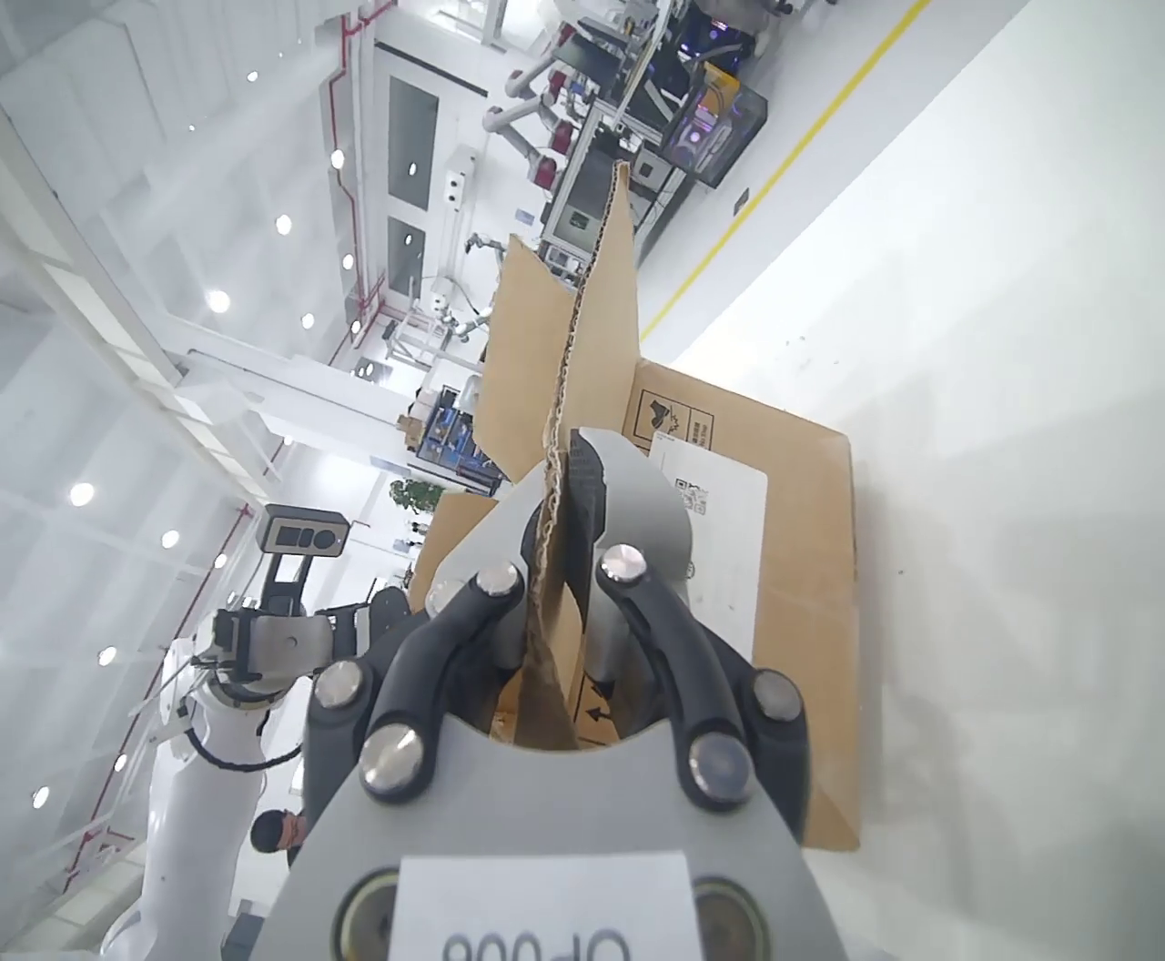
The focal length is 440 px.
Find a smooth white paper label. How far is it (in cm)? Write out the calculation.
Location: (720, 528)
Edge pixels: (704, 449), (753, 650)
Size in pixels = √((753 - 704)² + (650 - 449)²) = 207 px
Actual size ≈ 9.5 cm
Depth = focal length · actual size / size in pixels = 440 · 9.5 / 207 = 20.2 cm
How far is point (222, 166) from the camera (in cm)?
353.2
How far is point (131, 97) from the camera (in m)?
2.457
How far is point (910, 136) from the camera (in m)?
0.336
